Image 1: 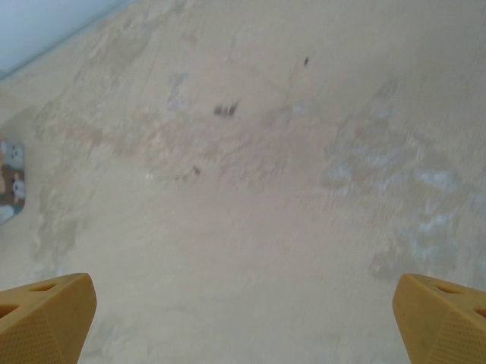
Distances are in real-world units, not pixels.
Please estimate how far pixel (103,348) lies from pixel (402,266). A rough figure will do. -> About 12 inches.
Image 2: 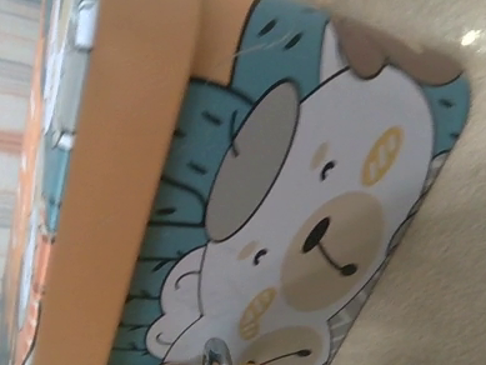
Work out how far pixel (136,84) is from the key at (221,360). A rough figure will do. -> About 2 inches, straight-line.
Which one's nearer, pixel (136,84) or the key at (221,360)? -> Pixel (136,84) is in front.
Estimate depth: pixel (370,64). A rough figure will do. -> Its depth is about 3 inches.
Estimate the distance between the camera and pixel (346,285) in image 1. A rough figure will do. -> I'd estimate 9 inches.
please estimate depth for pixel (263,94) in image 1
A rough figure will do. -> Roughly 13 inches.
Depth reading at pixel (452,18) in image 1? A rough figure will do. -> I'd estimate 10 inches.
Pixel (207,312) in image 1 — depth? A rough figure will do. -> Approximately 11 inches.
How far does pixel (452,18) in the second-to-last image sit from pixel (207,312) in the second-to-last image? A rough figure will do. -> The distance is about 14 inches.
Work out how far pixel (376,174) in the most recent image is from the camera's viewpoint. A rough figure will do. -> 4 inches or so.
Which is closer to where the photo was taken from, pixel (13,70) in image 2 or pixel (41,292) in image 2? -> Pixel (41,292) in image 2 is nearer.
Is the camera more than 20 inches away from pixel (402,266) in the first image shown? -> No.
